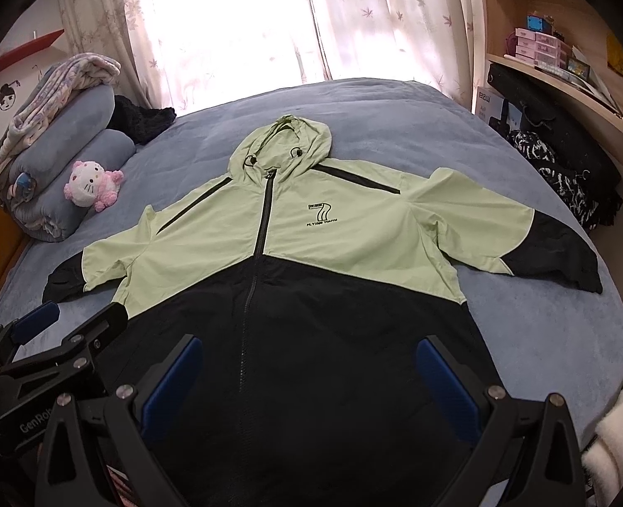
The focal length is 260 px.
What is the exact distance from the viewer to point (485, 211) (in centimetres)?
35.0

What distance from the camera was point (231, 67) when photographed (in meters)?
0.982

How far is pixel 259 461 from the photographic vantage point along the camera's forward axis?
162 millimetres

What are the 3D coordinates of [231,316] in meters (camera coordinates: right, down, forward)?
(-0.092, 0.072, 0.277)

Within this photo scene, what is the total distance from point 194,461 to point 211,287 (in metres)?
0.220

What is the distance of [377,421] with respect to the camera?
0.181 meters

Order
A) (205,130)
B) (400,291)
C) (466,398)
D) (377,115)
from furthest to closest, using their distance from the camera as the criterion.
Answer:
(205,130)
(377,115)
(400,291)
(466,398)

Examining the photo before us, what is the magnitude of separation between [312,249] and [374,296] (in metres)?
0.106

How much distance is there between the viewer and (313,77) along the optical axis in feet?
3.445

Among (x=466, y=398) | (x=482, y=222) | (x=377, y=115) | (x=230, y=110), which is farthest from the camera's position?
(x=230, y=110)

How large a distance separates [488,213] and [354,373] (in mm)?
337

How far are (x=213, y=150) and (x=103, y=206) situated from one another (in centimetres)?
39.9

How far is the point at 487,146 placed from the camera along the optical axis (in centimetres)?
50.1

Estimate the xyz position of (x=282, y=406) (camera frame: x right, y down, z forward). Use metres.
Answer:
(-0.026, 0.139, 0.200)

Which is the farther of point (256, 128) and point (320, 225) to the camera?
point (256, 128)

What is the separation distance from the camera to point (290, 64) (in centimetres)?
99.9

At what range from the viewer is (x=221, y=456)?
0.542ft

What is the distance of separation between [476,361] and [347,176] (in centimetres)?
37.4

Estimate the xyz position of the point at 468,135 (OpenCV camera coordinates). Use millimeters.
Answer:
(426, -324, 543)

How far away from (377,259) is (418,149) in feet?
1.166

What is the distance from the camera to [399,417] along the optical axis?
0.590 ft

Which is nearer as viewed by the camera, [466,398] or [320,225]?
[466,398]
